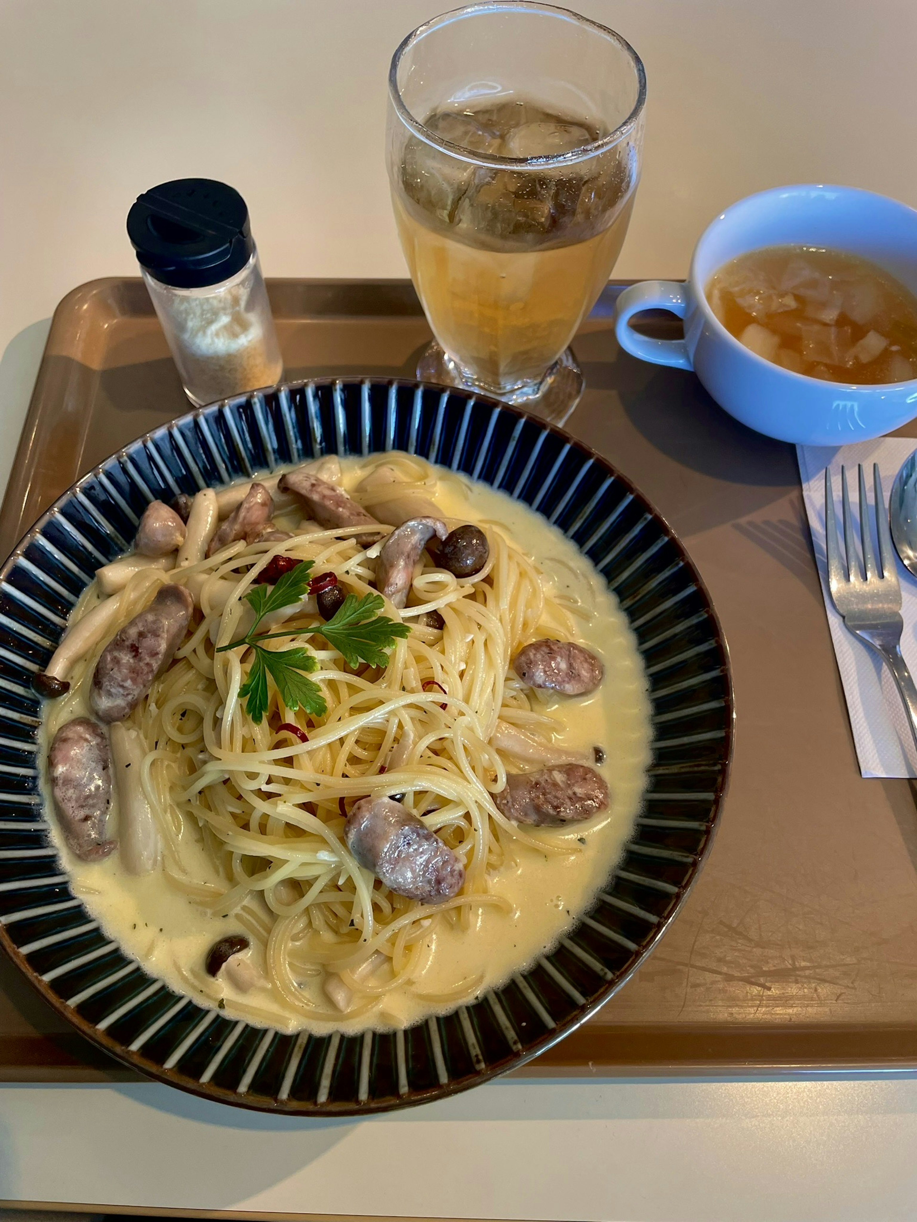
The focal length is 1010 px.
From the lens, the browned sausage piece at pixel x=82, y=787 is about 311 mm away.
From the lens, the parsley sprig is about 302 mm away.
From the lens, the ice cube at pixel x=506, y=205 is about 329 mm away.
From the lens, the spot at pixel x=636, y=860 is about 306 mm away.
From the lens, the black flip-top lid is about 335 mm away.
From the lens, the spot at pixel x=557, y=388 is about 420 mm away.
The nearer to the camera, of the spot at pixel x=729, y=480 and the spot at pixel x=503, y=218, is the spot at pixel x=503, y=218.
